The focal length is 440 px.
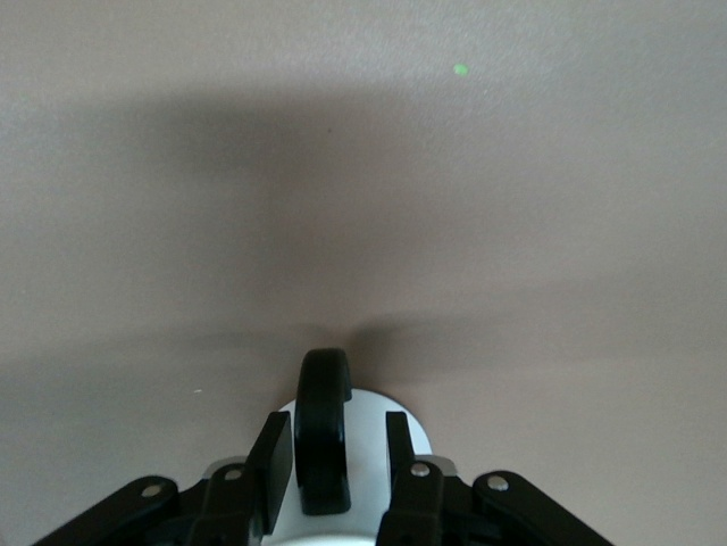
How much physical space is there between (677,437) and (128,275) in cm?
27.0

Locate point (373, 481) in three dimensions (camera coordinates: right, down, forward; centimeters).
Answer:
(0.2, 6.9, 14.6)

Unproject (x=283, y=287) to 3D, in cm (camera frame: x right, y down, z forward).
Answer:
(-3.5, 0.5, 18.7)

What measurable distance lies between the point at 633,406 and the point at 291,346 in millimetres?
166

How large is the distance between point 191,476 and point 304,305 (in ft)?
0.376

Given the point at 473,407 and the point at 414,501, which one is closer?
the point at 414,501

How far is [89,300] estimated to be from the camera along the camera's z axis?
0.188m

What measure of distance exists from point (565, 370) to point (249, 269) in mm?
150

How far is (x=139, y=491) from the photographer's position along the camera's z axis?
0.347ft

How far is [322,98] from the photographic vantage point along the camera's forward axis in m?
0.160

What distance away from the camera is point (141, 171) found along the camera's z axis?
16.8cm

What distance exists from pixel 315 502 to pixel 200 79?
14.8 centimetres

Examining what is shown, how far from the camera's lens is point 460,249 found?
0.595ft

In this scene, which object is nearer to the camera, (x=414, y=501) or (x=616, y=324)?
(x=414, y=501)

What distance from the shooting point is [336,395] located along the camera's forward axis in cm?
14.2

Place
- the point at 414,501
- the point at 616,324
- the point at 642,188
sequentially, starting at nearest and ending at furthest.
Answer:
1. the point at 414,501
2. the point at 642,188
3. the point at 616,324

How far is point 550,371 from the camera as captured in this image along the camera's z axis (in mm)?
203

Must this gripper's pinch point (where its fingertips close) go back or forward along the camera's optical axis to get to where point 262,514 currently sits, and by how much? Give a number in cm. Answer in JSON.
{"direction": "back", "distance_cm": 4.2}

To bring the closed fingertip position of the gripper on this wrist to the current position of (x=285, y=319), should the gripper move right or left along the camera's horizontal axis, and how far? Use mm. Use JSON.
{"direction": "left", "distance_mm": 24}

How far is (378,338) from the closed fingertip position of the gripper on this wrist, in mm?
48

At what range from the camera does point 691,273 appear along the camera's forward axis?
186 millimetres

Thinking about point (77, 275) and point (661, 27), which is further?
point (77, 275)

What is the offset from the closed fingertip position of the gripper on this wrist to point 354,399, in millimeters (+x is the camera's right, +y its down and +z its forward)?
(6, -6, 26)

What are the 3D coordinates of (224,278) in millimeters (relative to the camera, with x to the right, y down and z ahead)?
(-60, 1, 185)

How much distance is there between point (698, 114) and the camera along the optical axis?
6.40 inches

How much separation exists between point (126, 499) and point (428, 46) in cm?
16.4

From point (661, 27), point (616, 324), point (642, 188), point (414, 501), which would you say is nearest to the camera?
point (414, 501)
